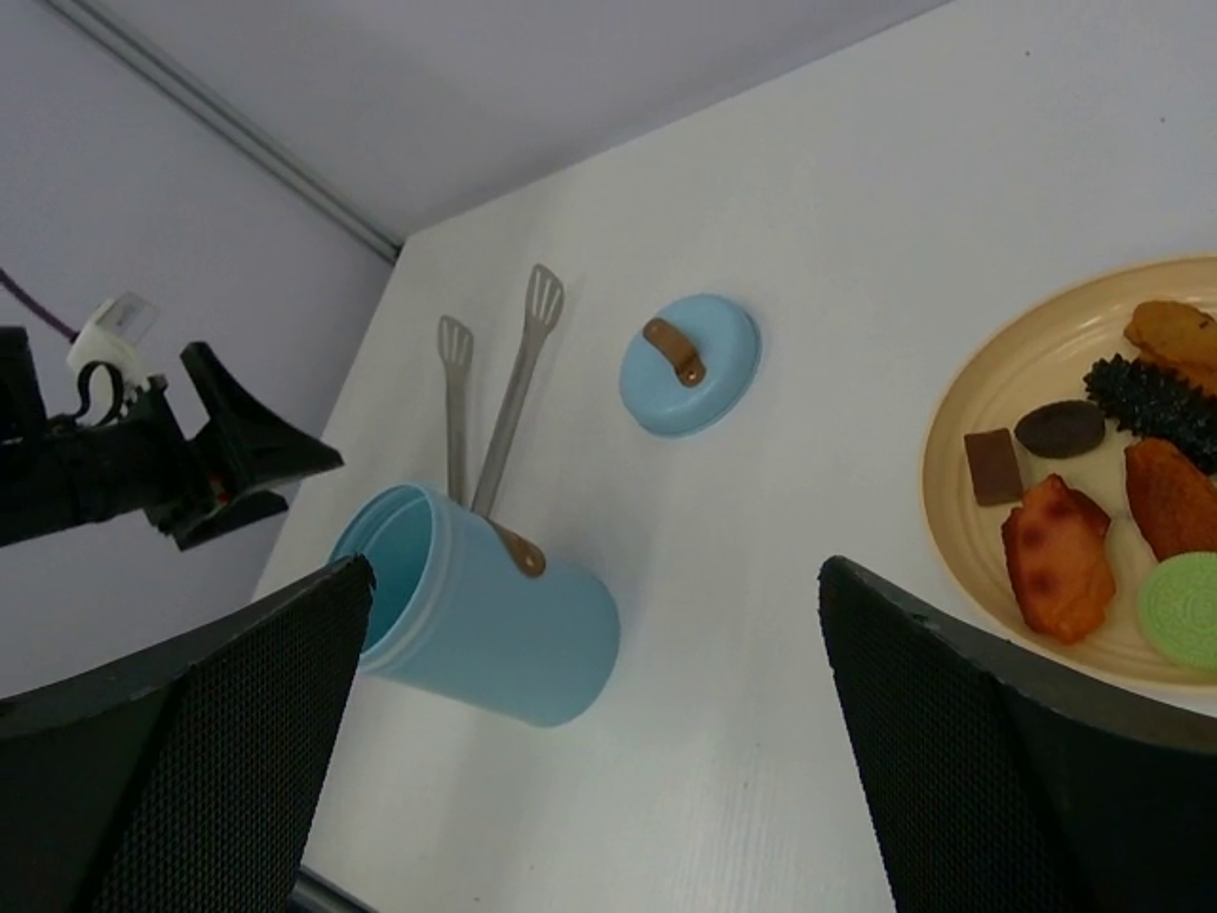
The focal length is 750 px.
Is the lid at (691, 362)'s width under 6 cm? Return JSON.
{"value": false}

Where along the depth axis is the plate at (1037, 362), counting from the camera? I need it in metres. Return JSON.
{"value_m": 0.373}

